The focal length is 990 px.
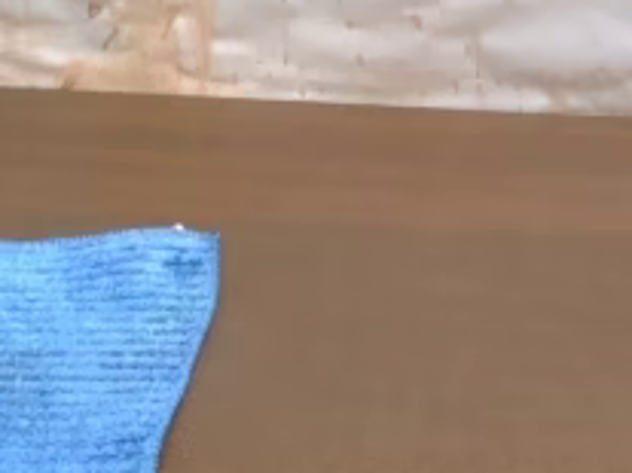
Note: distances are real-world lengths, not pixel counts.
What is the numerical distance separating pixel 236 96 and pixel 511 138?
0.571ft

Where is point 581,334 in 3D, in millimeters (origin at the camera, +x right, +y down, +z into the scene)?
(115, 42, 417)

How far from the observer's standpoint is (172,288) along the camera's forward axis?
434 millimetres

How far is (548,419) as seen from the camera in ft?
1.215

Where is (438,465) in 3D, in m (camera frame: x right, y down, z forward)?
(0.044, 0.081, 0.350)

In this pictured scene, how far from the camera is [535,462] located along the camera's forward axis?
351 millimetres

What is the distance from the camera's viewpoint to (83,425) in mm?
366

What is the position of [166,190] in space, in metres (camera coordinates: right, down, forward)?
(-0.074, -0.023, 0.525)

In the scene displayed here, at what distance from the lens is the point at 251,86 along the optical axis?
629 mm

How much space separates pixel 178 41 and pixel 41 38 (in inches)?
3.19

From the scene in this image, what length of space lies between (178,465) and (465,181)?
0.816ft

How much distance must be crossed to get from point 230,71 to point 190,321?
24.8 centimetres

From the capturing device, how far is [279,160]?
21.85 inches

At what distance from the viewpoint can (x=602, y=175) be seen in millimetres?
545

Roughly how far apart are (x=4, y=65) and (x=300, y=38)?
18.0 cm

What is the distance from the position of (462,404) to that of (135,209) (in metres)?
0.209

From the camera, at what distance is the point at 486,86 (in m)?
0.618

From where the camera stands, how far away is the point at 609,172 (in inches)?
21.63
